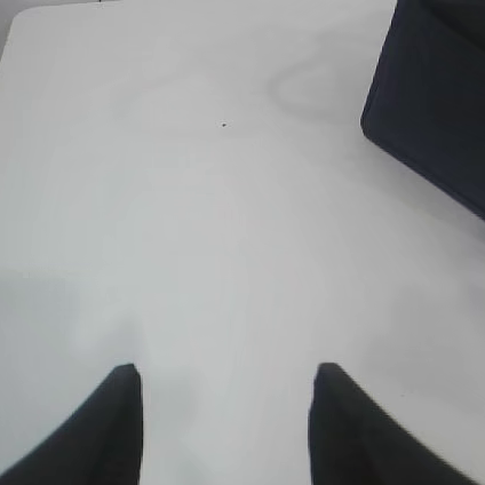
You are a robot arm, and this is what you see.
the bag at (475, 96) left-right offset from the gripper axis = 15.9 centimetres right
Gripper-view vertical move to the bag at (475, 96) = up
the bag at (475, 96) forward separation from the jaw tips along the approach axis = 26.9 centimetres
